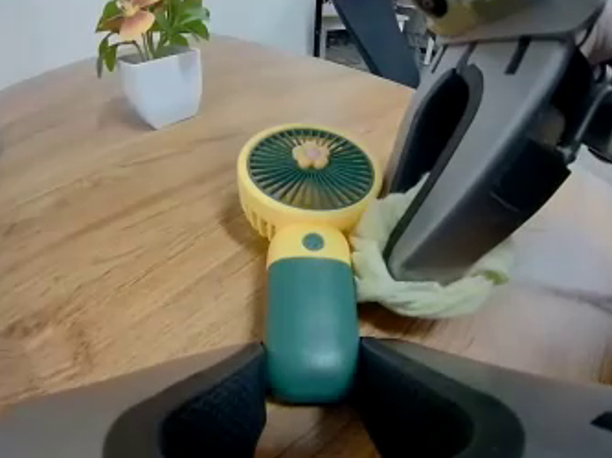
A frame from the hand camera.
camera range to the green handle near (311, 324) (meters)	0.10
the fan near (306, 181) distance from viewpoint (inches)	5
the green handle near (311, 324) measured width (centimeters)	3
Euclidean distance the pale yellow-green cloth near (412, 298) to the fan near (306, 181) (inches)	3
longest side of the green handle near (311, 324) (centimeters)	5
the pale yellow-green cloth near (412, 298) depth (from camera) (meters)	0.10
